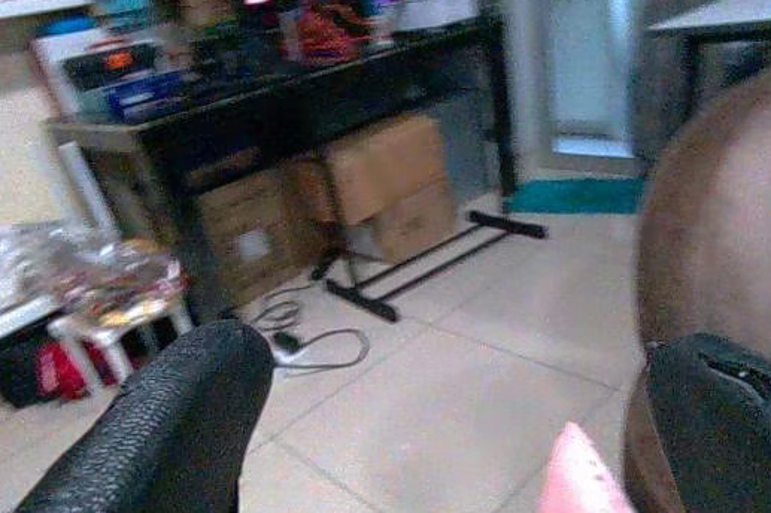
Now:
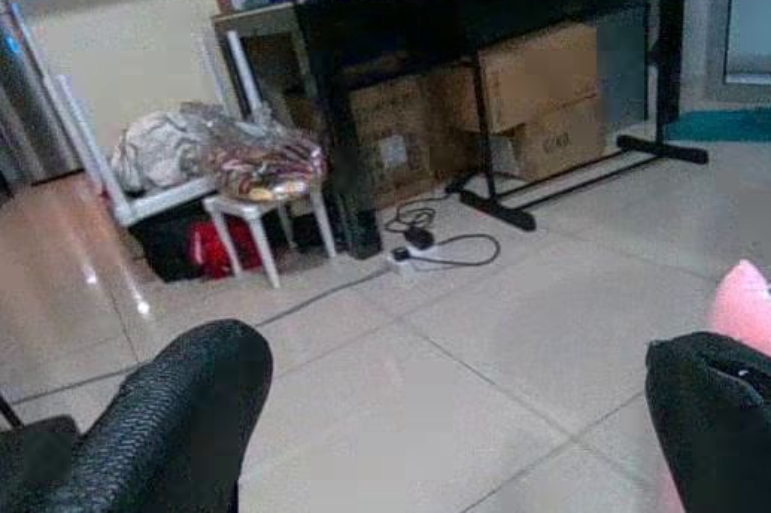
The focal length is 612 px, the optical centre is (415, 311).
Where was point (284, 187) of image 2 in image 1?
[140, 307]
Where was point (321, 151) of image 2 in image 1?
[178, 268]
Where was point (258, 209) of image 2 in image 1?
[115, 332]
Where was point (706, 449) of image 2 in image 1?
on the gripper
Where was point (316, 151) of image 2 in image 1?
[173, 270]
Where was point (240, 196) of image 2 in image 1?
[93, 318]
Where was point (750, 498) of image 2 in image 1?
on the gripper
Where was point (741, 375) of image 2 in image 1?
on the gripper
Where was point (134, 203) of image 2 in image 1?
out of view
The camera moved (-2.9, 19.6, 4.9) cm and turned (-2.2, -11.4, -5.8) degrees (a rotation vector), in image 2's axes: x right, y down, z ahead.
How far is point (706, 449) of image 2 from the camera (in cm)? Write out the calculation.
In image 1: it moves with the camera, so can't triangulate
Depth ~ 8.2 cm
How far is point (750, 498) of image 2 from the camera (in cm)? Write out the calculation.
In image 1: it moves with the camera, so can't triangulate
Depth ~ 7.3 cm
